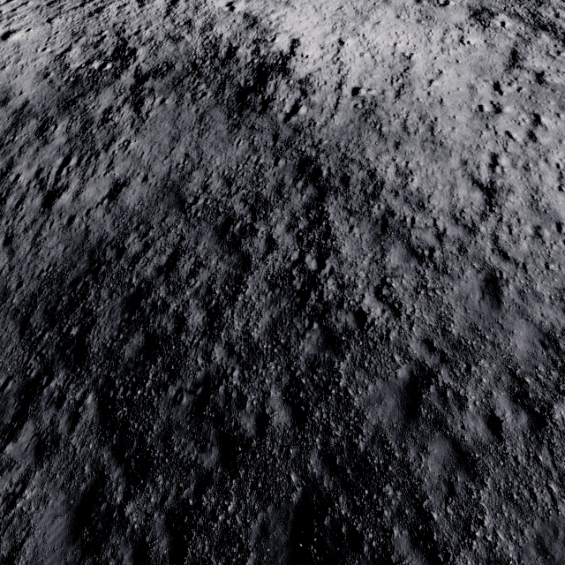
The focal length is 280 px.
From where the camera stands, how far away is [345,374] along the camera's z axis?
8.00 metres

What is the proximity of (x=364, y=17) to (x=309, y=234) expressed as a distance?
733 inches

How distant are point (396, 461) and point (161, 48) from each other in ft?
78.3

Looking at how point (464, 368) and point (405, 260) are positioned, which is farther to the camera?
point (405, 260)

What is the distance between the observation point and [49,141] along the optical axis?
1405 cm

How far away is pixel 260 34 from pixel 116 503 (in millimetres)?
24025

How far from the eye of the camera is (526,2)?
19.3 meters

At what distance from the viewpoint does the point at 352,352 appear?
8.23 metres

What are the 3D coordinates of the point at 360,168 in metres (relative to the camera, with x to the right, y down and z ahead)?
(3.19, -4.66, 11.52)

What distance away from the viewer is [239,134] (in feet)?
43.2

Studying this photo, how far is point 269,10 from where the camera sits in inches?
781

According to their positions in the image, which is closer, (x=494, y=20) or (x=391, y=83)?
(x=391, y=83)

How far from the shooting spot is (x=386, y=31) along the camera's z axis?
17625 millimetres

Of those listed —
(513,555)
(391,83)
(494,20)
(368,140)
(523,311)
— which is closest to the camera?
(513,555)

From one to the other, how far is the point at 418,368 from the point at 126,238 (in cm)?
1120

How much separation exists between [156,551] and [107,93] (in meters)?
20.1

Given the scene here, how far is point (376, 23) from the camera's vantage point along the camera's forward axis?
18281mm

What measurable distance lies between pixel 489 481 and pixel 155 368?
30.4ft

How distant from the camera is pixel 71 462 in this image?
812 centimetres

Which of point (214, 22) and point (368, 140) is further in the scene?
point (214, 22)

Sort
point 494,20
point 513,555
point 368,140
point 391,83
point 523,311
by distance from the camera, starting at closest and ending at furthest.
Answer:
point 513,555 → point 523,311 → point 368,140 → point 391,83 → point 494,20

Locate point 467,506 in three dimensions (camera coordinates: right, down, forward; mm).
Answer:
(4184, 5063, 6391)

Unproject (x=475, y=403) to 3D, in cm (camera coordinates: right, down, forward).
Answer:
(497, 313, 727)
